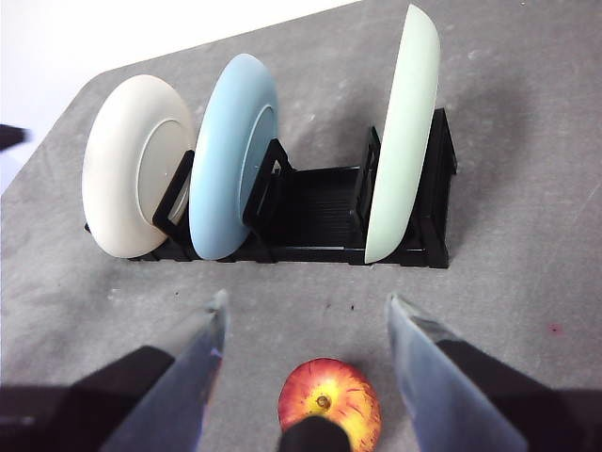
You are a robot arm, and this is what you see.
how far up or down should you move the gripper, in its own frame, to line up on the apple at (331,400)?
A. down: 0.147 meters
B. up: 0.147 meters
A. down: 0.147 meters
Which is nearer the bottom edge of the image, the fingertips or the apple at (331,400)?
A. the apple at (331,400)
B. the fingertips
A. the apple at (331,400)
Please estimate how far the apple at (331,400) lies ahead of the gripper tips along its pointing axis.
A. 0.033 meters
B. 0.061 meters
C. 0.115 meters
C. 0.115 meters
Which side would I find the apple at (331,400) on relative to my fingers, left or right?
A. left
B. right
B. right
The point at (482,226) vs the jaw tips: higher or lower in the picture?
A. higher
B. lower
A. higher
